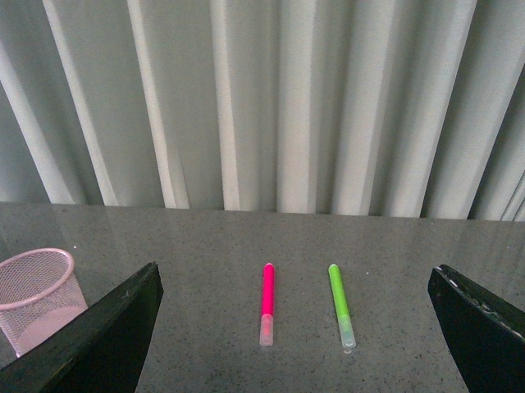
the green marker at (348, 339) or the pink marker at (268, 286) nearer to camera The green marker
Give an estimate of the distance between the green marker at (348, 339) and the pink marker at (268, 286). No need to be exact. Approx. 0.12 meters
